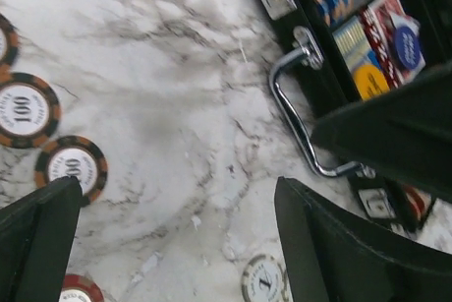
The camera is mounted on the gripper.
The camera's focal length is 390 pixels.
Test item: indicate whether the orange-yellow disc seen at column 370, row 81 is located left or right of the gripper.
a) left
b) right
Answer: b
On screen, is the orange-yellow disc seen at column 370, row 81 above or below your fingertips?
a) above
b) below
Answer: a
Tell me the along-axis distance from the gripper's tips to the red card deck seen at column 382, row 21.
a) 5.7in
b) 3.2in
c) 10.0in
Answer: c
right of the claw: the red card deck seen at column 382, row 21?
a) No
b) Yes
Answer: b
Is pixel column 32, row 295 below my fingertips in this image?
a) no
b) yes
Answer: b
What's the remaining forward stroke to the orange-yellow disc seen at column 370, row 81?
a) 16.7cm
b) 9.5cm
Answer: a
